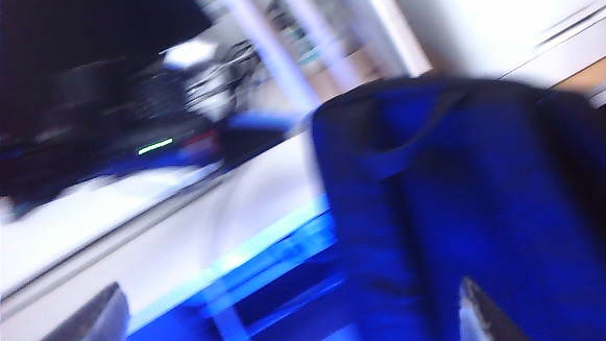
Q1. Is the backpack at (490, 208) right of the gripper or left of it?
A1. Right

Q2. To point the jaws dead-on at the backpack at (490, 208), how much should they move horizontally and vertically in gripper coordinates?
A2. 5.0 inches right, then 7.8 inches down

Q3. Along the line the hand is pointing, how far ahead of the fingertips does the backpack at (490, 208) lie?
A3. 8.9 inches

